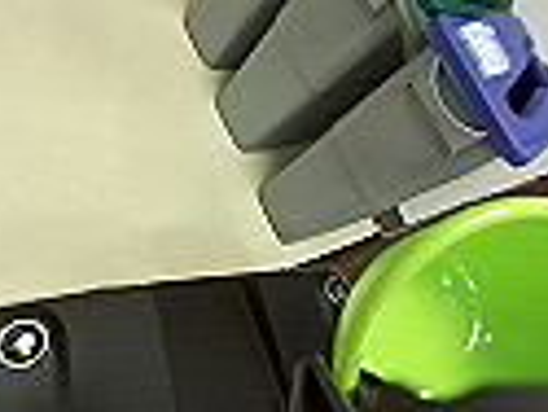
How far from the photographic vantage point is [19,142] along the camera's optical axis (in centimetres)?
83.9

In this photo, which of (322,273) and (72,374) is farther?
(322,273)

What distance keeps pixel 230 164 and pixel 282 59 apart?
0.34 metres

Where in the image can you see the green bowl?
(493, 295)

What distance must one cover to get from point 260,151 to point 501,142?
72.7cm

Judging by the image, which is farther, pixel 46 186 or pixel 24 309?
pixel 46 186

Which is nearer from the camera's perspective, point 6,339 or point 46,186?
point 6,339

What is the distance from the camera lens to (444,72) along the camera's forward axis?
0.70m

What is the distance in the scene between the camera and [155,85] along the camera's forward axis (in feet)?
3.62

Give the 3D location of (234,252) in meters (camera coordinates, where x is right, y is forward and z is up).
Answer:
(-0.107, 1.075, -0.125)

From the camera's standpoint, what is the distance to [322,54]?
896 mm

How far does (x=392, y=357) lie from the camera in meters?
0.17

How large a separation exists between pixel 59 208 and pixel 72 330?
0.41 metres

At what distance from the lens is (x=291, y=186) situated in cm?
107.4

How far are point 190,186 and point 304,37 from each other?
0.47 m

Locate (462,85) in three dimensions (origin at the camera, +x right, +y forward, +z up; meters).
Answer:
(0.310, 0.664, 0.199)

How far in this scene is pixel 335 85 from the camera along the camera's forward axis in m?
0.94

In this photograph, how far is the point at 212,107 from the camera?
120.5 cm
